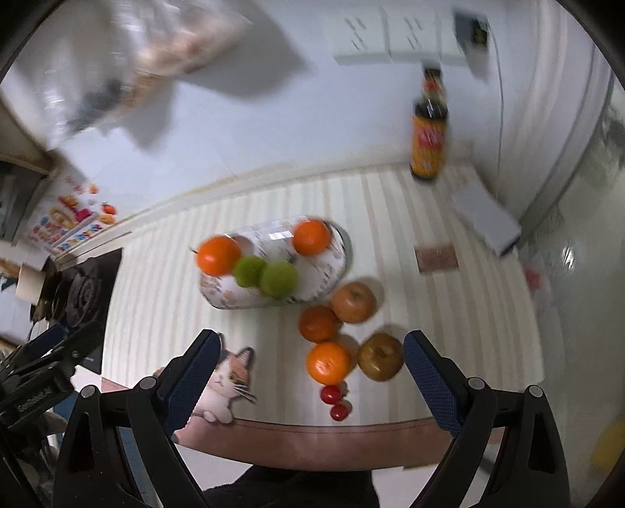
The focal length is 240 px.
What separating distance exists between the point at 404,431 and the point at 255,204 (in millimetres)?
513

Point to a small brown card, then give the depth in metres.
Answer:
(436, 257), 0.368 metres

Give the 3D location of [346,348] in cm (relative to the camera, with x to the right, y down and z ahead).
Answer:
(5.3, 12.3, 34.2)

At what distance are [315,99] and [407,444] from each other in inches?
22.22

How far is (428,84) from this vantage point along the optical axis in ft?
0.86

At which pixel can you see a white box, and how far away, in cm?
(486,213), 36.0 cm

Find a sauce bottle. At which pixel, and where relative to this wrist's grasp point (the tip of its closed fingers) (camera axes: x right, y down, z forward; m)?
(428, 129), offset (0.195, -0.263, 0.192)

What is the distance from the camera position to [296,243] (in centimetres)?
38.6

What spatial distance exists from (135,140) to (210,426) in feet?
1.89

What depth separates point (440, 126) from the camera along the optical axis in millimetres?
309

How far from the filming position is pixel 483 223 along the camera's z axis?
35.5cm

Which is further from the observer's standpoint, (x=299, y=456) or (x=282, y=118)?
(x=282, y=118)

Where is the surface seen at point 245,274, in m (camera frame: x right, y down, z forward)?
(-0.105, 0.014, 0.376)

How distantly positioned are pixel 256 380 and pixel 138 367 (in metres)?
0.31

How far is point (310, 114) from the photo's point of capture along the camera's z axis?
374mm

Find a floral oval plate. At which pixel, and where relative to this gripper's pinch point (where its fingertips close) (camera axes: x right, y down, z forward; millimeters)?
(234, 299), offset (-136, 23, 281)

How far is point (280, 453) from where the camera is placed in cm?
28.8

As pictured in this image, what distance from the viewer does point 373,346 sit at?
0.938 ft

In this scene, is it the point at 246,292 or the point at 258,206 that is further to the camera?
the point at 258,206

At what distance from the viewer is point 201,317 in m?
0.42

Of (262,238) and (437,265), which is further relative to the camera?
(262,238)
